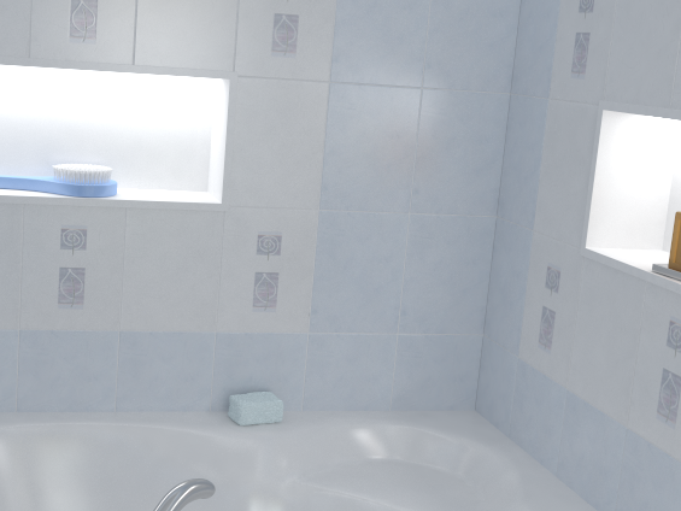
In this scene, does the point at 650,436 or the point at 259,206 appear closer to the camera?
the point at 650,436

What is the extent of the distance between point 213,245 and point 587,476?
1.06m

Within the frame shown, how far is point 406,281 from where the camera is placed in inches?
115

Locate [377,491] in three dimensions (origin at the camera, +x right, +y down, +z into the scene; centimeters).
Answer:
(9, 58, 266)

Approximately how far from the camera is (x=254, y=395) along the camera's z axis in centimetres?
281

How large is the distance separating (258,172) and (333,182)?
0.20m

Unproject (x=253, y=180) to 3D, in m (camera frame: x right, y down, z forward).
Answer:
(-0.22, -0.19, 2.74)

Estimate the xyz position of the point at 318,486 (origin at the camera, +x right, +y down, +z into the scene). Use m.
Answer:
(-0.06, 0.57, 2.65)

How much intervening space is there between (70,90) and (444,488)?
1395mm

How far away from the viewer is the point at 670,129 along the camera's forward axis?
2.52 metres

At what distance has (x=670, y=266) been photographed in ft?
7.45

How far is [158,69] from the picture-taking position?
102 inches

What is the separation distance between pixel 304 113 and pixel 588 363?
92cm

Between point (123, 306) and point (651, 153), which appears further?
point (123, 306)

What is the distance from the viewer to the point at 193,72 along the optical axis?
263 centimetres

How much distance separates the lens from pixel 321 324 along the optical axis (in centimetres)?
287

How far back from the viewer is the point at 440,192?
2.90 m

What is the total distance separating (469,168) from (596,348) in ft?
2.17

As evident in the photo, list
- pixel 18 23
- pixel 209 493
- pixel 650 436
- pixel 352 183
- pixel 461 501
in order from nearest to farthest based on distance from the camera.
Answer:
pixel 209 493, pixel 650 436, pixel 18 23, pixel 461 501, pixel 352 183

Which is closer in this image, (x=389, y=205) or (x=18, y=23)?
(x=18, y=23)

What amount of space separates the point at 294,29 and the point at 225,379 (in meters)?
0.93

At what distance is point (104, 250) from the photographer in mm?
2659

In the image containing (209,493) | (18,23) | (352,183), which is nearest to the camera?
(209,493)
